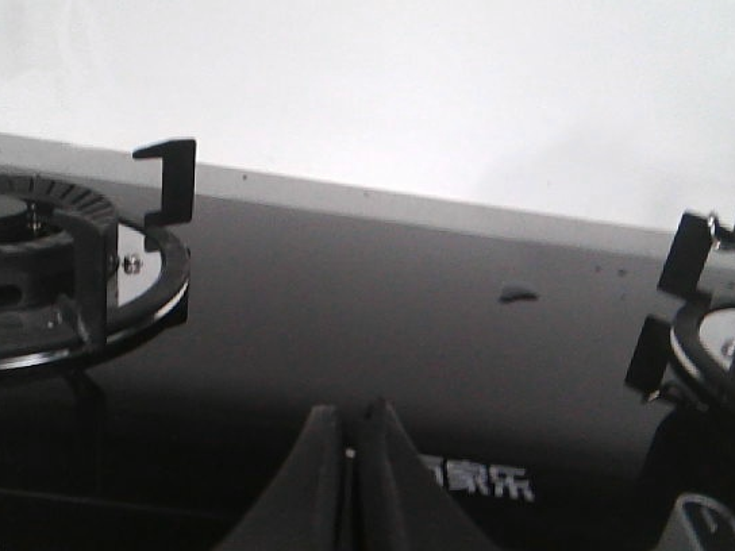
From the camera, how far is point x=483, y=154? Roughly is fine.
22in
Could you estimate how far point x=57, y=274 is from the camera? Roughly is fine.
11in
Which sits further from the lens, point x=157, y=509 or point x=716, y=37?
Point x=716, y=37
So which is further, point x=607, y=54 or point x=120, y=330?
Point x=607, y=54
